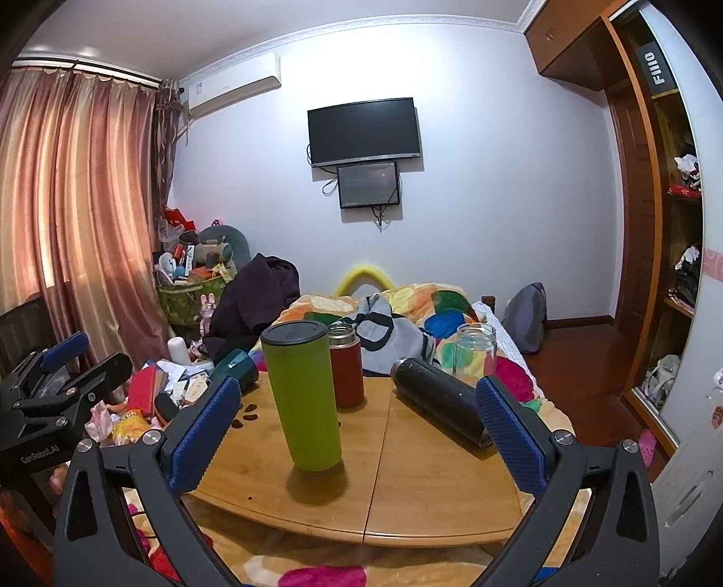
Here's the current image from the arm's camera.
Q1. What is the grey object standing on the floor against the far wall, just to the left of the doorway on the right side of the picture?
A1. It appears to be a grey backpack.

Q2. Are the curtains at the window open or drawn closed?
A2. Drawn closed.

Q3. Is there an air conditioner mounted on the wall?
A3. Yes, there is.

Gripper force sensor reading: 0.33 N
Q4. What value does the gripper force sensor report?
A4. The gripper force sensor reports 0.33 N.

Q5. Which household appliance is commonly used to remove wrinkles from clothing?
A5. An iron.

Q6. What's the depth of the spot at column 412, row 212 in this frame in meters?
A6. 1.84 m.

Q7. Distance of the spot at column 559, row 191 from camera < 1.2 m?
A7. No.

Q8. What distance is the red flask @ column 345, row 366 from the camera at in meters?
A8. 0.41 m.

